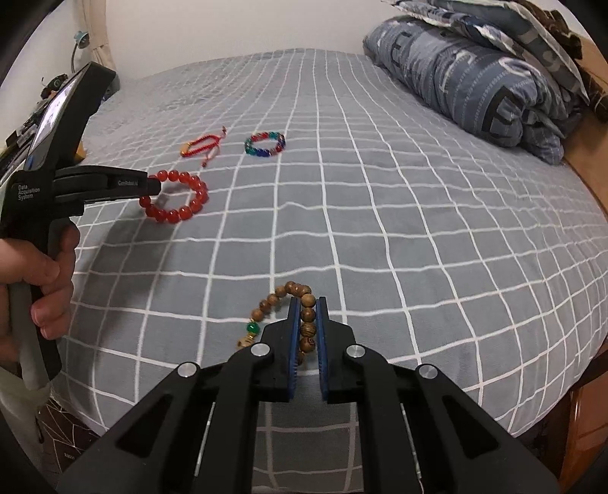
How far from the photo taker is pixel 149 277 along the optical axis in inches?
6.41

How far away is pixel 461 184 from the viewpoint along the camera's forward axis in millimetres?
249

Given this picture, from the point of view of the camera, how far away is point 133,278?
0.160 metres

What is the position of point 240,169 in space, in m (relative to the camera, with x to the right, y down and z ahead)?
(-0.082, -0.092, 0.258)

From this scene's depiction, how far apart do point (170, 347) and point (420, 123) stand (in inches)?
20.66

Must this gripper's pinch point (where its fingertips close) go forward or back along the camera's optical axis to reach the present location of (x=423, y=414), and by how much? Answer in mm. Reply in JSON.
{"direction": "back", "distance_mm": 82}

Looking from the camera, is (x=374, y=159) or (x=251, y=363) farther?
(x=374, y=159)

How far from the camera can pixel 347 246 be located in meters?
0.191

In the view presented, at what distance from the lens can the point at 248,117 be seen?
0.385 metres

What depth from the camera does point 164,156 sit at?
0.959 ft

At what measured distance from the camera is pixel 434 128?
0.378 metres

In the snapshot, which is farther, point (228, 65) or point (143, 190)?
point (228, 65)

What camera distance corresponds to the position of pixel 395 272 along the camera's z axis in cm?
17.6

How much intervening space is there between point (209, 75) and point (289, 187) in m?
0.908

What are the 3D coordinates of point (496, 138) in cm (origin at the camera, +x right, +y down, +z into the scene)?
(42.5, -24.8, 36.5)

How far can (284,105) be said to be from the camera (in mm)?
449

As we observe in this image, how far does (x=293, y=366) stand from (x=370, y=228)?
0.158 meters

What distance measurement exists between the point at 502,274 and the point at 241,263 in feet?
0.783

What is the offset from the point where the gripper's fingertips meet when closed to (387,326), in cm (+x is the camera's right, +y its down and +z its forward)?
(5.1, 1.7, 1.8)

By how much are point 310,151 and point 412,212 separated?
5.91 inches

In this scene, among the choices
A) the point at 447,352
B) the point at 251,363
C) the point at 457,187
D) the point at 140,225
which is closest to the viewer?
the point at 251,363

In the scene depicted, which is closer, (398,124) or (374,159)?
(374,159)

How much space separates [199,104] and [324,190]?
521 mm

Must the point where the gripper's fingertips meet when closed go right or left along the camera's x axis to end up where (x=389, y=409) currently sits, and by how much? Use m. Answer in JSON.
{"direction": "right", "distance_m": 0.019}

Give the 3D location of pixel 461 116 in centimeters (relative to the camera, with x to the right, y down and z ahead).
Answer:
(36.5, -31.7, 41.2)

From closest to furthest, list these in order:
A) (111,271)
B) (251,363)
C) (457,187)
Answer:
(251,363), (111,271), (457,187)

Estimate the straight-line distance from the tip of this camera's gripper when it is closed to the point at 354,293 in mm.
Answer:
46
